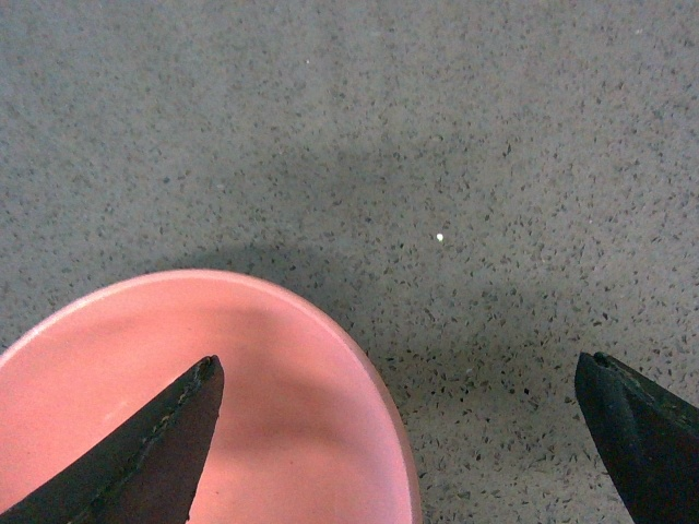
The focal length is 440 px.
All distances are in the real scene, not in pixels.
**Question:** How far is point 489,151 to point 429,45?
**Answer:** 7.2 centimetres.

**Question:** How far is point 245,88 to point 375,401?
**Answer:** 18.3 centimetres.

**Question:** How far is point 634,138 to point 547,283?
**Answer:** 8.2 centimetres.

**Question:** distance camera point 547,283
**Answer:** 16.9 centimetres.

